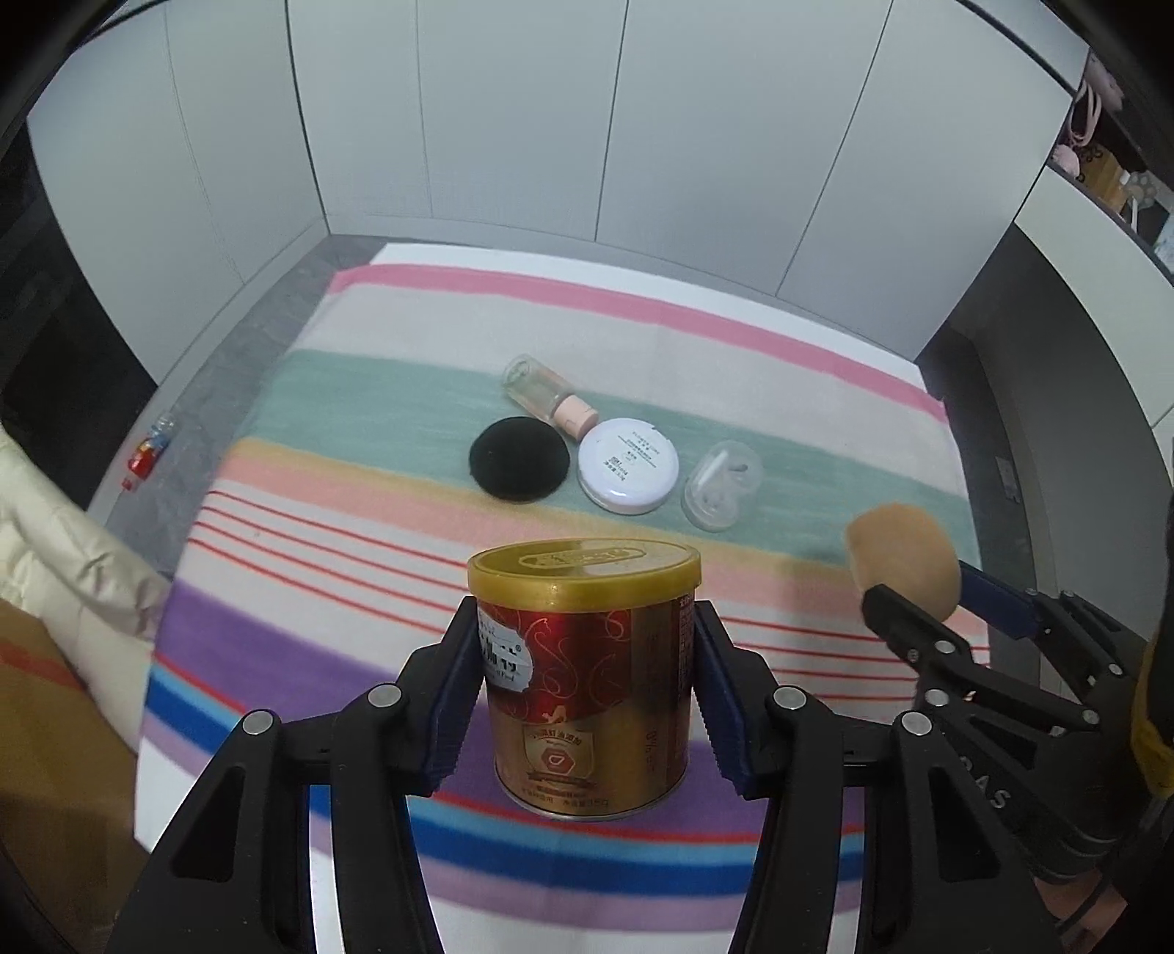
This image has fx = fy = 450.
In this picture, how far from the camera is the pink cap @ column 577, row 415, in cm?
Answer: 25.0
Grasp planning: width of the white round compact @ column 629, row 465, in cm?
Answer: 5.6
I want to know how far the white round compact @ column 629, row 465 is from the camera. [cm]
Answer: 24.4
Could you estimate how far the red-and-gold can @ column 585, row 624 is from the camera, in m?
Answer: 0.083
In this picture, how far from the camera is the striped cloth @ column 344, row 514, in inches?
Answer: 9.1
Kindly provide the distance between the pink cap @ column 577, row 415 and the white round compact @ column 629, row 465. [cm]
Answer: 4.1
